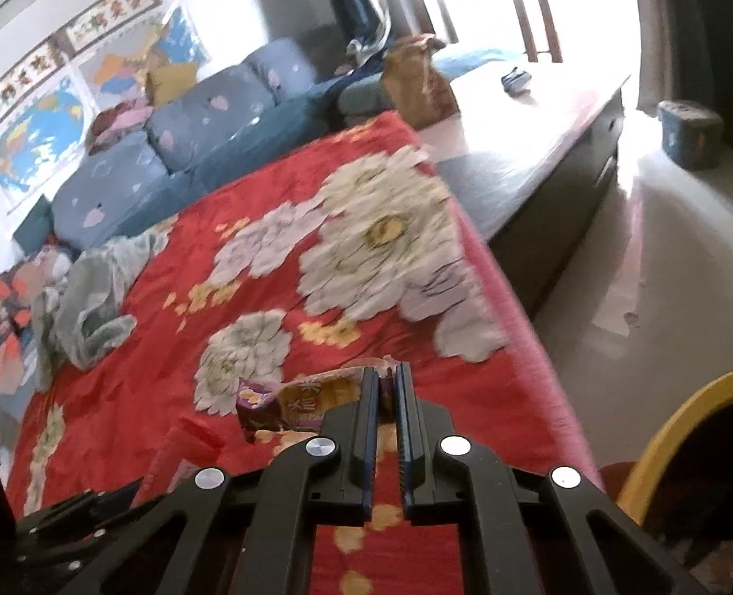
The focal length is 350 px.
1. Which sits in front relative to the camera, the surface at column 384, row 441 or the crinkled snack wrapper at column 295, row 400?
crinkled snack wrapper at column 295, row 400
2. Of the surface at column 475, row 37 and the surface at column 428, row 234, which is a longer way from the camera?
surface at column 475, row 37
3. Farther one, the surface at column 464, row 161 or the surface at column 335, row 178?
surface at column 464, row 161
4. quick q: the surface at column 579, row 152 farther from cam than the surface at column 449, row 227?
yes
